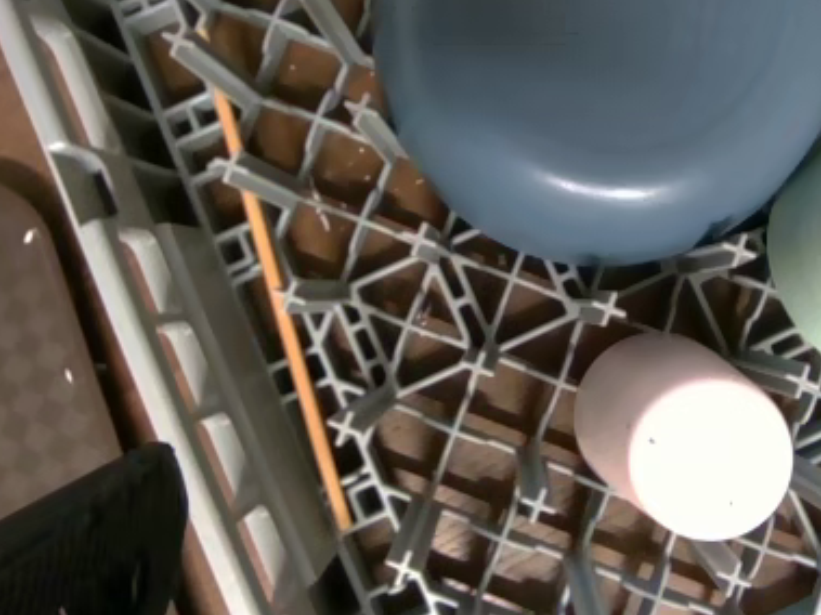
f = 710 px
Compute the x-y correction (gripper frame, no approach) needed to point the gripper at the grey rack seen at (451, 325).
It's 0.032 m left and 0.105 m down.
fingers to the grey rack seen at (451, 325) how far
0.246 m in a straight line.
